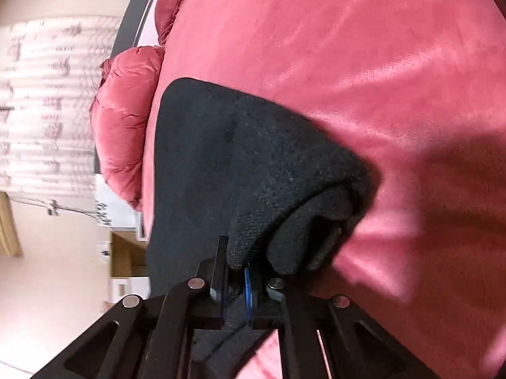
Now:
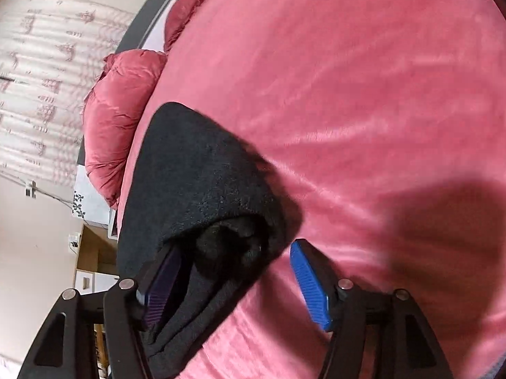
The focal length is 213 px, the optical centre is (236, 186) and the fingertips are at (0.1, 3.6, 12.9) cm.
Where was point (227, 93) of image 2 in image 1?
[242, 54]
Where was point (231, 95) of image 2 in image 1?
[246, 54]
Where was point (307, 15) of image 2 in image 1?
out of view
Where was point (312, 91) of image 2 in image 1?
[349, 27]
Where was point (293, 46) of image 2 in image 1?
out of view
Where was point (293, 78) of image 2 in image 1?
[320, 19]
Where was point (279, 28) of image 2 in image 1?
out of view
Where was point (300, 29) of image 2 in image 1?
out of view
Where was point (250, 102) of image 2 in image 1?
[272, 56]
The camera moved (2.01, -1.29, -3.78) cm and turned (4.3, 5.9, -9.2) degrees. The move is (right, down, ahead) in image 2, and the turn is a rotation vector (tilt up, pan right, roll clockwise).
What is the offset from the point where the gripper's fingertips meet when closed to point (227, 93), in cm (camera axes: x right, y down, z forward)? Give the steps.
Same point in image 1: (242, 54)
Lens distortion: too large to triangulate
Estimated depth ~ 24.8 cm
Right of the camera ~ -1.1 cm
Down from the camera ~ -11.7 cm
Offset = (right, down, depth) - fingertips = (-1.1, -11.7, 24.8) - (0.1, 3.6, 12.9) = (-1.2, -15.3, 11.9) cm
Would closing now pinch that exact spot? no
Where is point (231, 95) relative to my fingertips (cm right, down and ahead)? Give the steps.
Same point in image 1: (246, 54)
Lens distortion: too large to triangulate
Estimated depth ~ 24.0 cm
Right of the camera ~ -0.7 cm
Down from the camera ~ -11.1 cm
Offset = (right, down, depth) - fingertips = (-0.7, -11.1, 24.0) - (0.1, 3.6, 12.9) = (-0.8, -14.7, 11.1) cm
Would closing now pinch that exact spot? no
